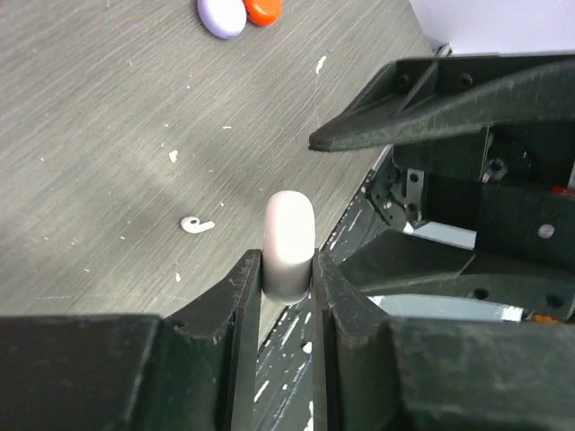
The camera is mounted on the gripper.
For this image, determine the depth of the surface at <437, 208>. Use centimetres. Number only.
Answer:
21.8
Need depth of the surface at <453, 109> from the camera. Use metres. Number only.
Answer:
0.137
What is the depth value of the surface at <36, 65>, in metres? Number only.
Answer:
0.249
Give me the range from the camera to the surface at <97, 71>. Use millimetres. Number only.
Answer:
274
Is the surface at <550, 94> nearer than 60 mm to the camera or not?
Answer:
no
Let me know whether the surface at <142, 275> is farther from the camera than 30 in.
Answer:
no
